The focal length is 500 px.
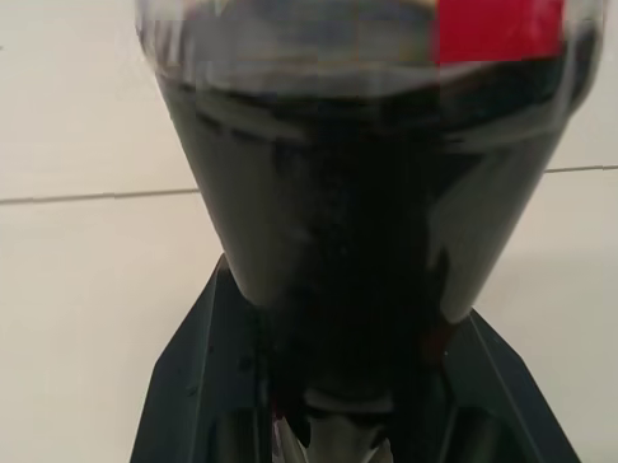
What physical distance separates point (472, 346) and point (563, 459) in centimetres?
1.7

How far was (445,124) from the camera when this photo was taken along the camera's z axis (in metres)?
0.061

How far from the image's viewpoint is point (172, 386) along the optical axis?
0.061 metres

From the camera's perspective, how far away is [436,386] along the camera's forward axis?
0.067 m

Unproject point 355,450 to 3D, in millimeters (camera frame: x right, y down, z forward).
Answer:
(7, 33, 77)

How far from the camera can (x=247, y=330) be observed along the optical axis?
0.068m

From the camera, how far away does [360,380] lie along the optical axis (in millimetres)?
67

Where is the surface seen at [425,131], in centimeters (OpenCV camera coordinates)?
(1.4, -1.2, 6.0)

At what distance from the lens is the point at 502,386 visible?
68 millimetres

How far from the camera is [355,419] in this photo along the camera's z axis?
71 mm

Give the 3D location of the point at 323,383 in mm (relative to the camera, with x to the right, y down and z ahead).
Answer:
(2, 20, 67)

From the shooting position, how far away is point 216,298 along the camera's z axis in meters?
0.072

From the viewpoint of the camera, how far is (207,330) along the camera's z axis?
0.068m
